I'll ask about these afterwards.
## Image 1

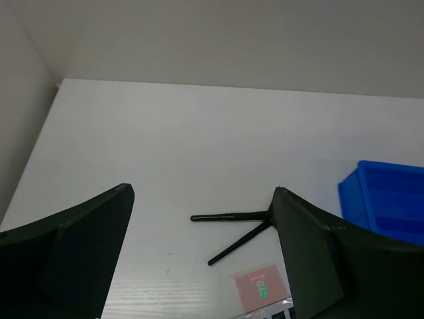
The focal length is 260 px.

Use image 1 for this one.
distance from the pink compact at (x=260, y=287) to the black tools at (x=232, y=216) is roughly 12.2 centimetres
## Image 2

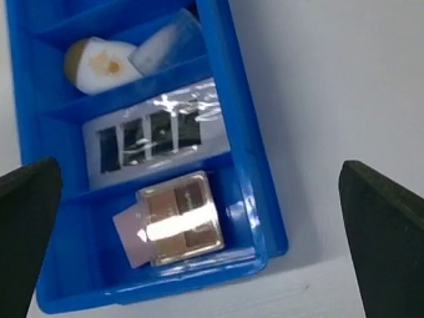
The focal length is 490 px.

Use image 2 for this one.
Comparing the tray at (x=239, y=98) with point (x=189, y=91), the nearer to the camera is the tray at (x=239, y=98).
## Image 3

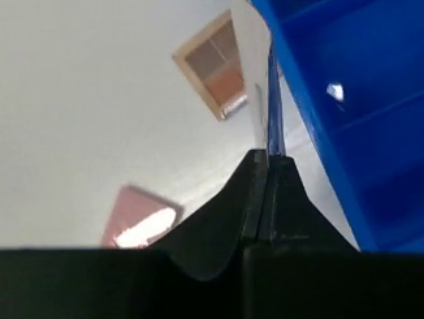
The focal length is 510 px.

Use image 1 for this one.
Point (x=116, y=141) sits 53.7 centimetres from the camera.
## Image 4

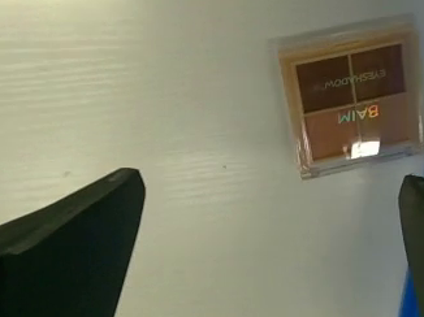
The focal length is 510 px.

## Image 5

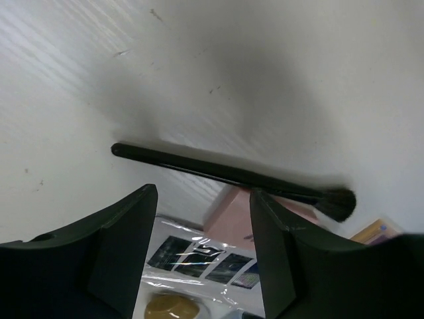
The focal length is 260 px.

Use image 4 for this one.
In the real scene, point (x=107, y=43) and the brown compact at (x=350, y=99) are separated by 11.8 centimetres, point to point.
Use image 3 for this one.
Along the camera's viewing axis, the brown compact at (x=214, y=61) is 40.8 centimetres out.
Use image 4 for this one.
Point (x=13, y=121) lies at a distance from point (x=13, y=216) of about 5.2 centimetres.
